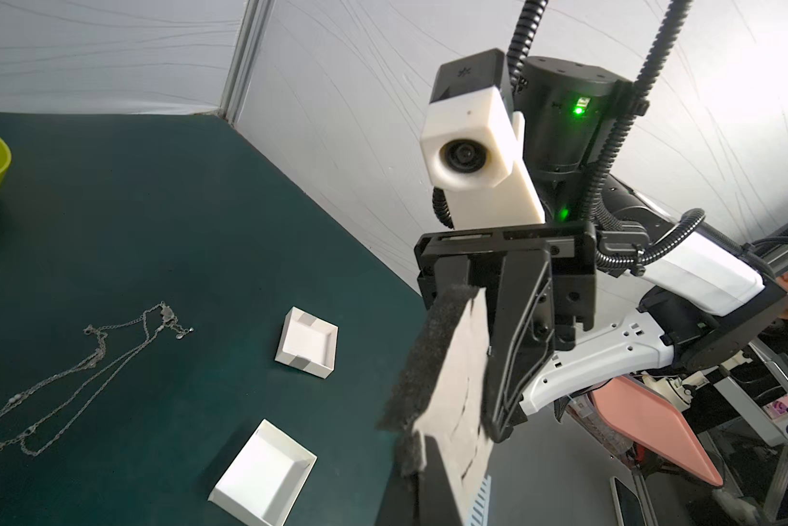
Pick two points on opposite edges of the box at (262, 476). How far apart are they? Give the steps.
Actual size ≈ 7.5 cm
Edge pixels: (234, 458), (296, 498)
Apparent size = √((296 - 234)² + (498 - 458)²) = 74 px
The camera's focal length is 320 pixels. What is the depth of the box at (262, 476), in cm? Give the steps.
Distance from the camera = focal length × actual size / apparent size = 320 × 7.5 / 74 = 32.4 cm
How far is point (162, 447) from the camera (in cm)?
31.0
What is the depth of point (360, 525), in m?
0.369
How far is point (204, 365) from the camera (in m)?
0.380
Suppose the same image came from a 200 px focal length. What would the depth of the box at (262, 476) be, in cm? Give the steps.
Distance from the camera = focal length × actual size / apparent size = 200 × 7.5 / 74 = 20.3 cm
